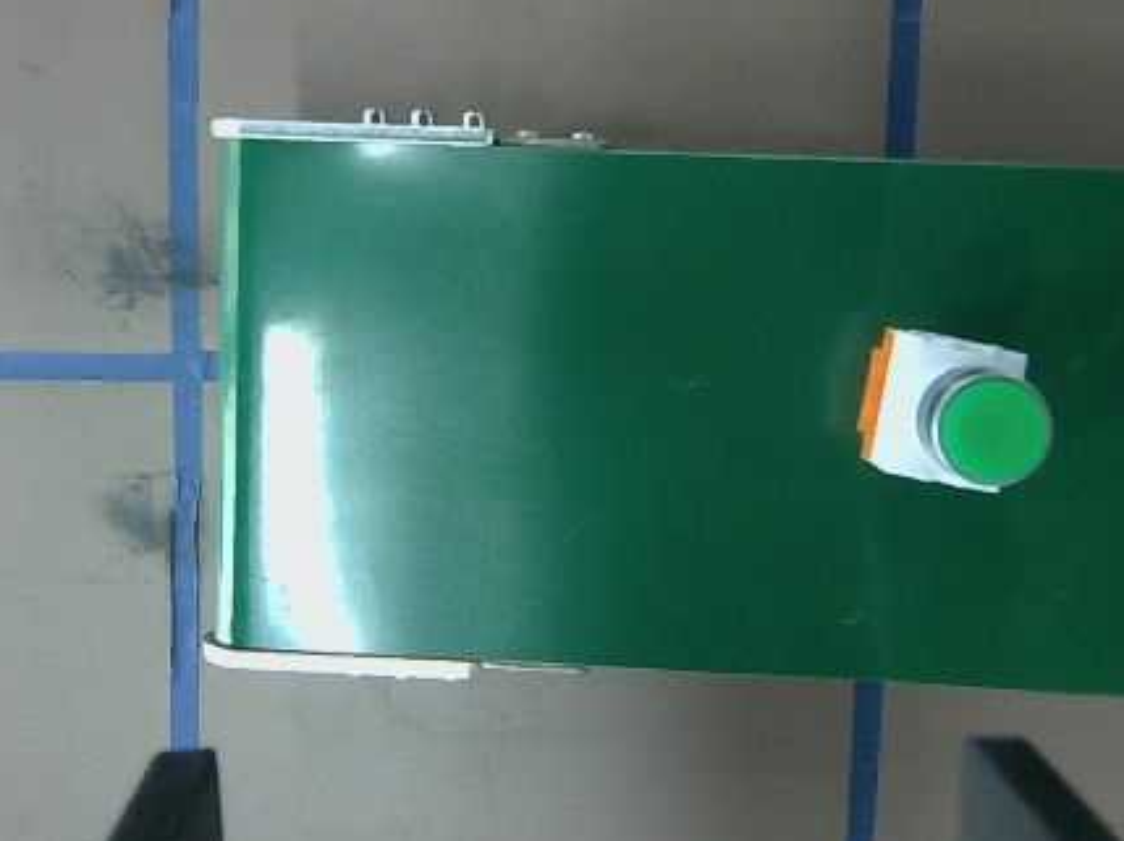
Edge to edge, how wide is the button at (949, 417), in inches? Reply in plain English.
To grasp the button at (949, 417), the gripper must open about 1.1 in.

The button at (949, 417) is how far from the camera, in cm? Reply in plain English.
Relative to the camera, the button at (949, 417) sits at a depth of 30.1 cm.

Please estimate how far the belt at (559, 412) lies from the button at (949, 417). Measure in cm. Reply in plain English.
As the crow flies, the belt at (559, 412) to the button at (949, 417) is 10.7 cm.

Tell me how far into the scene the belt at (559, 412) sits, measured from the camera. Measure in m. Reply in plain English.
Along the camera's viewing axis, the belt at (559, 412) is 0.351 m out.

